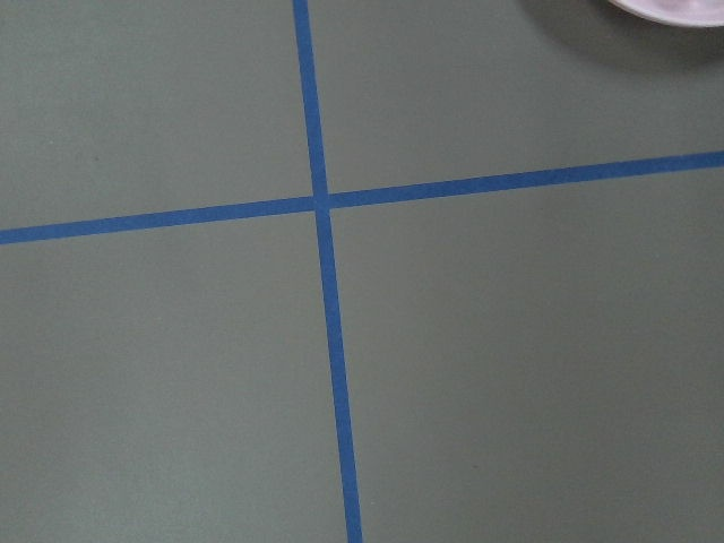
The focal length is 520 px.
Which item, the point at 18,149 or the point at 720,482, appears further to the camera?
the point at 18,149

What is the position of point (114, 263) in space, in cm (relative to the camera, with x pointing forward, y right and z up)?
(35.9, -16.9, 0.7)

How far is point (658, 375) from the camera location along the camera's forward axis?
1.105ft

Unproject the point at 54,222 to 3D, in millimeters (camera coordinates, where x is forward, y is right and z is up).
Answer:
(361, -212, 36)

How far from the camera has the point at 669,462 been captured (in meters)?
0.337

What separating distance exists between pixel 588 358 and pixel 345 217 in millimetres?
183

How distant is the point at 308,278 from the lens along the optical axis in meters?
0.351

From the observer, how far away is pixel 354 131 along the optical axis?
34.8 cm

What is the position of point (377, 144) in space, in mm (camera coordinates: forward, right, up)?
(347, 10, 86)

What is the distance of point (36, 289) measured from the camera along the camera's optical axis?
1.189 feet

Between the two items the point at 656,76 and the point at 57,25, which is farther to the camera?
the point at 57,25

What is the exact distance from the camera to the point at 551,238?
0.340 meters

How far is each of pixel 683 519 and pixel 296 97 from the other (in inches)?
14.69

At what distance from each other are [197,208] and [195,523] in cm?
21.4

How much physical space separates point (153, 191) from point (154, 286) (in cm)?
6.5

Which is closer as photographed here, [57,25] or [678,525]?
[678,525]

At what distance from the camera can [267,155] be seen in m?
0.351

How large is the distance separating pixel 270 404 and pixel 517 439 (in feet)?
0.539

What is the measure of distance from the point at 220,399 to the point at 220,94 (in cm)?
20.6

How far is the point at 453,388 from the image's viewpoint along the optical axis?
34.5 cm

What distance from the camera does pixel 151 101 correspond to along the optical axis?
0.356m
